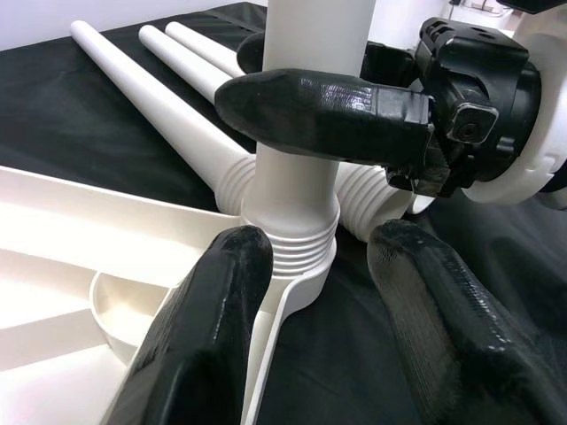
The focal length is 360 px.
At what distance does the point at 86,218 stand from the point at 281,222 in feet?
0.459

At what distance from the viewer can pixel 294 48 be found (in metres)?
0.127

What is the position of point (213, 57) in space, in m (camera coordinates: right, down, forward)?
(-0.092, -0.197, 0.452)

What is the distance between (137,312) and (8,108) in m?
0.302

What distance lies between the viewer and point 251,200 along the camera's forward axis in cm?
18.9

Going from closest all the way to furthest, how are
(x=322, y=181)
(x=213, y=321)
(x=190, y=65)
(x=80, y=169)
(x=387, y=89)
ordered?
(x=213, y=321), (x=387, y=89), (x=322, y=181), (x=80, y=169), (x=190, y=65)

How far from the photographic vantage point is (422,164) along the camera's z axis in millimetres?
123

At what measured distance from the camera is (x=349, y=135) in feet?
0.361

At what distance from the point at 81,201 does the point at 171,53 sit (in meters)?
0.301

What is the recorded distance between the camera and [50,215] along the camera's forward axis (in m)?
0.238

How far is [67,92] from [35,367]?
1.085ft

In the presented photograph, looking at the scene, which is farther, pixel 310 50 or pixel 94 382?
pixel 94 382

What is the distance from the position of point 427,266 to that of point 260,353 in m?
0.134

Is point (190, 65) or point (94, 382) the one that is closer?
point (94, 382)

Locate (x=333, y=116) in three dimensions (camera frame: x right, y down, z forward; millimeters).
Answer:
(14, -29, 107)

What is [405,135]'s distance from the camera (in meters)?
0.111

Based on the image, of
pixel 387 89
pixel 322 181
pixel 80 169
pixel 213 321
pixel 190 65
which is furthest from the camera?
pixel 190 65

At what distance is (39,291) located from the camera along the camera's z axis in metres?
0.205

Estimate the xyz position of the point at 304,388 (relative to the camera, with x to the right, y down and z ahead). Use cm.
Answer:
(0.9, 9.1, 18.9)

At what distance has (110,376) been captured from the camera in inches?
6.86

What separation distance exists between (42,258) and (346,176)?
188 mm

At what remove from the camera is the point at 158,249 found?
0.742 feet
